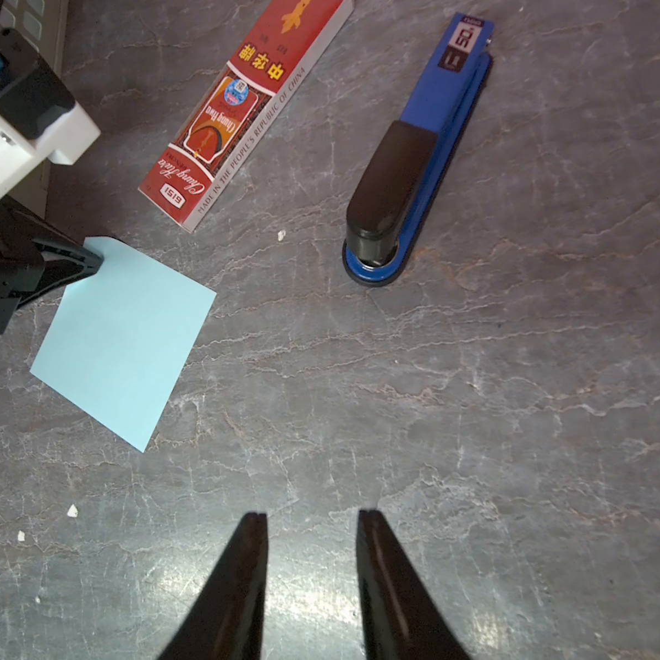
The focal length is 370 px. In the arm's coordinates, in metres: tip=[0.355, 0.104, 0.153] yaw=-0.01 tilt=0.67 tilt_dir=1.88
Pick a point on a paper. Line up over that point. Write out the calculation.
Paper: at (128, 322)
Spot straight below the gripper: (364, 448)
Offset right in the image ≈ -0.175 m
Offset up in the image ≈ 0.080 m
Image right, in the arm's axes = (cos(yaw), sin(yaw)) = (cos(-0.01), sin(-0.01)) = (1.000, -0.010)
Image up, in the arm's axes = (-sin(yaw), cos(yaw)) = (0.010, 1.000)
Move = offset right * image right + offset up * image up = -0.175 * (1.000, -0.010) + 0.080 * (0.010, 1.000) = (-0.174, 0.082) m
Target = tip + move = (0.355, 0.104) + (-0.174, 0.082) = (0.181, 0.186) m
Distance to move = sqrt((-0.174)^2 + 0.082^2) = 0.192 m
Lined up already (within 0.02 m)? 0.192 >= 0.02, so no
